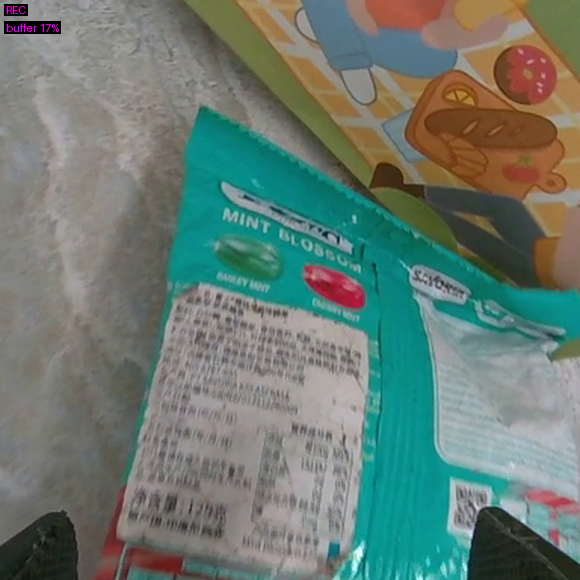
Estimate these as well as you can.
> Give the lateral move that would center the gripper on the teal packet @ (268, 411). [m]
Left 0.001 metres.
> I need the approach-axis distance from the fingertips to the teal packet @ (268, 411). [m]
Approx. 0.039 metres.
